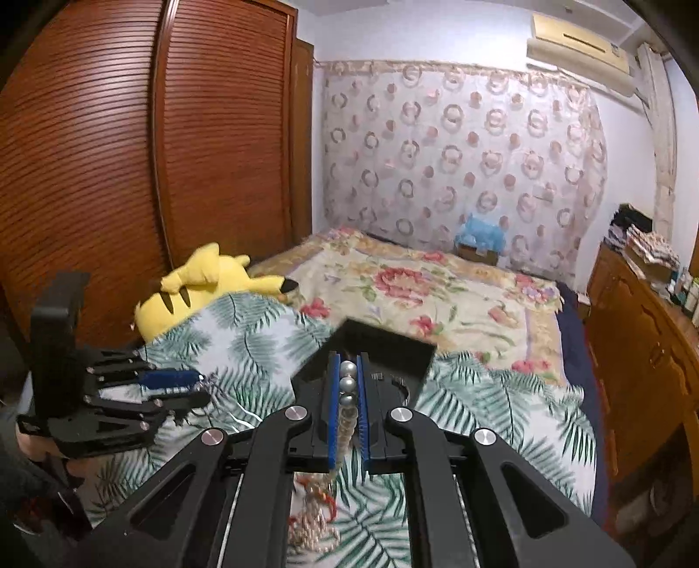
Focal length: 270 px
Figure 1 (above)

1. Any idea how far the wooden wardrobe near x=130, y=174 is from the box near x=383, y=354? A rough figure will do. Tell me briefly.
Roughly 97 cm in a straight line.
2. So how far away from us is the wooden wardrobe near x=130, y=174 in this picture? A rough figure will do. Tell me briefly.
The depth is 63 cm.
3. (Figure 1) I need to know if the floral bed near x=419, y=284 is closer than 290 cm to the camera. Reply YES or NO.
YES.
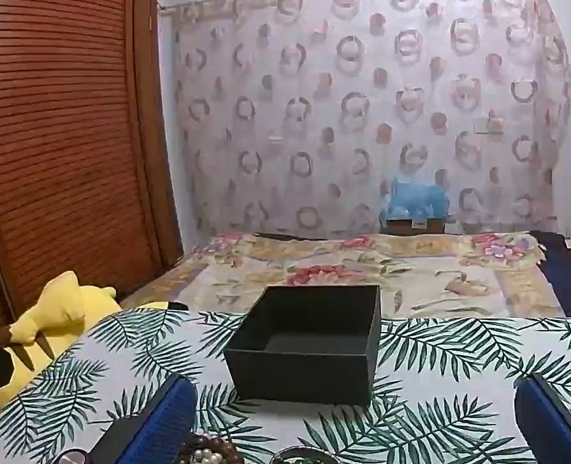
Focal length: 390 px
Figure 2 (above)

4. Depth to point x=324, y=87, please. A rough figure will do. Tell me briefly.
It's roughly 211 cm from the lens.
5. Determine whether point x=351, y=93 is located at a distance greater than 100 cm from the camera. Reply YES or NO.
YES.
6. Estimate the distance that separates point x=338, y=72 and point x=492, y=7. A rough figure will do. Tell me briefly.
Approximately 96 cm.
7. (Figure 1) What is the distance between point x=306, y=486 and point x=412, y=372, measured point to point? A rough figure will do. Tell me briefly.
roughly 20 cm
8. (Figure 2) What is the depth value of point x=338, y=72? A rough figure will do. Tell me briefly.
Maybe 207 cm.
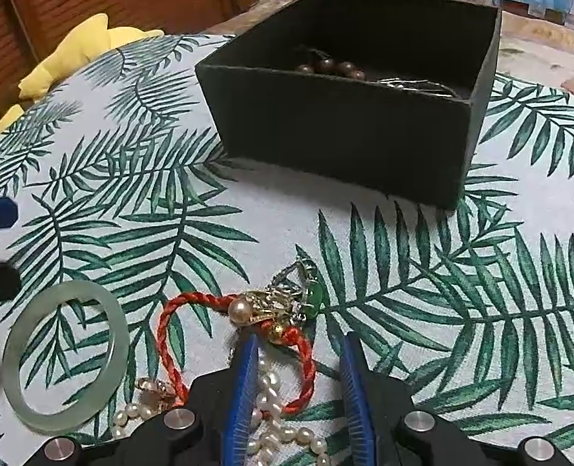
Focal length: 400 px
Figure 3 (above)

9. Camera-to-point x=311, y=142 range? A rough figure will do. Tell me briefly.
Its depth is about 18 cm.
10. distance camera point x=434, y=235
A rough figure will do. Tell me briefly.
Its depth is about 16 cm.
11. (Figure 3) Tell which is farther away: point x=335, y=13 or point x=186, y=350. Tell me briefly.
That's point x=335, y=13.
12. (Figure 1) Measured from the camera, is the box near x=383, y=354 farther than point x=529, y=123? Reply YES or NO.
NO.
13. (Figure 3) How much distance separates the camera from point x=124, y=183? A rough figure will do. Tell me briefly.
Close to 22 cm.
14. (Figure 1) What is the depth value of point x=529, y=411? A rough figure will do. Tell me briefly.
The camera is 27 cm from point x=529, y=411.
